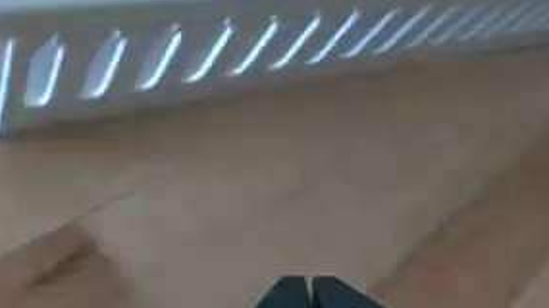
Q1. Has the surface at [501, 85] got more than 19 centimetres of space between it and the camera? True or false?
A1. true

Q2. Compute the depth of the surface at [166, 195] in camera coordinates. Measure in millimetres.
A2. 160 millimetres

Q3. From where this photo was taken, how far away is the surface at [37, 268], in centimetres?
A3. 13.5 centimetres

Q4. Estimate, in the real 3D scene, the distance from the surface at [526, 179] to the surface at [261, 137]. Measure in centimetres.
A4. 9.7 centimetres

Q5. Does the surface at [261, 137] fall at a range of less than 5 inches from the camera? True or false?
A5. false

